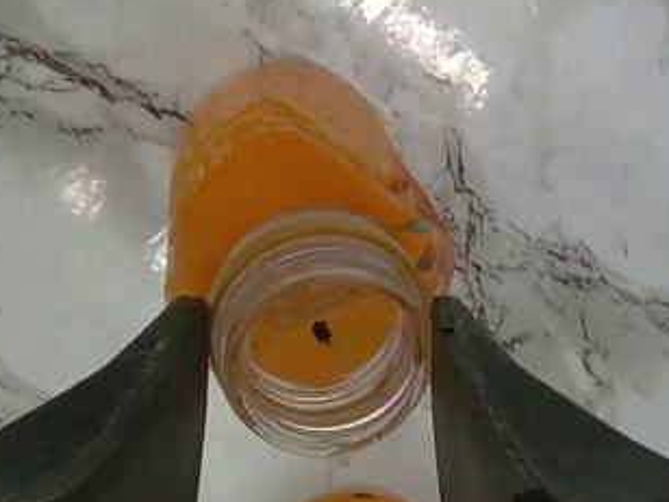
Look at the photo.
3D dist point <257, 164> to point <474, 255> (m) = 0.120
direct distance point <381, 1>–point <505, 98> (m) = 0.047
nearer item, point <257, 164> vs point <133, 192> = point <257, 164>
